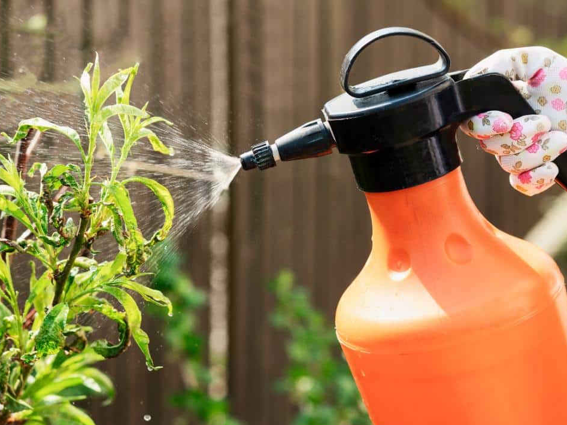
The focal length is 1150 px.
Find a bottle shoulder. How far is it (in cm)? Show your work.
Pixel: (445, 289)
Endpoints: (336, 315), (555, 266)
Span in the image = sqrt((555 - 336)^2 + (315 - 266)^2) = 224 px
Physical span: about 13.2 cm
Depth = focal length * physical span / span in the image = 1150 * 13.2 / 224 = 67.8 cm
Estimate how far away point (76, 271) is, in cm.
64.8
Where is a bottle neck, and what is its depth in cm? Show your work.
Pixel: (424, 216)
Endpoints: (372, 228), (474, 205)
Span in the image = sqrt((474 - 372)^2 + (228 - 205)^2) = 105 px
Physical span: about 6.3 cm
Depth = focal length * physical span / span in the image = 1150 * 6.3 / 105 = 69.0 cm
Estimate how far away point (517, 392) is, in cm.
67.2
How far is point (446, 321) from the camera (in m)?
0.658
